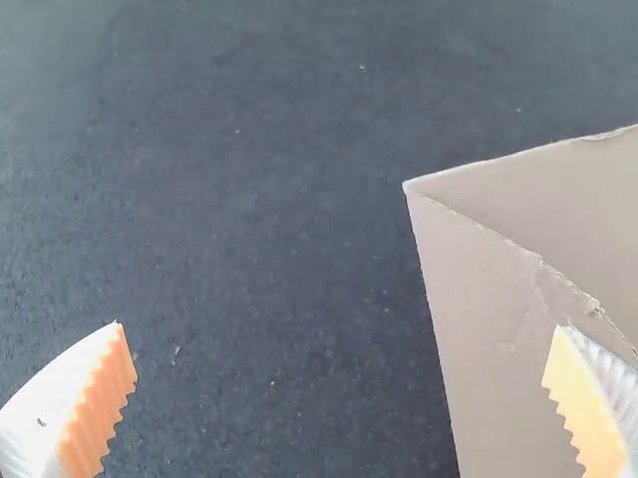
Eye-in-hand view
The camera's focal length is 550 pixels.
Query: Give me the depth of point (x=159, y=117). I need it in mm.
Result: 359 millimeters.
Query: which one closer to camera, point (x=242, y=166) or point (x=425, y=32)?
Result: Point (x=242, y=166).
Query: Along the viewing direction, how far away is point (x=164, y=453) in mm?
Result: 262 millimeters.
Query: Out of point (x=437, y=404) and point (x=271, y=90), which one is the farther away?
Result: Point (x=271, y=90).
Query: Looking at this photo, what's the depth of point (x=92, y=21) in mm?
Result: 409 millimeters.
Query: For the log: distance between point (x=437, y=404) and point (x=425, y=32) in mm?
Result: 291 millimeters.
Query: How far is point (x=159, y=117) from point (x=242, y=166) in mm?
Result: 79 millimeters.
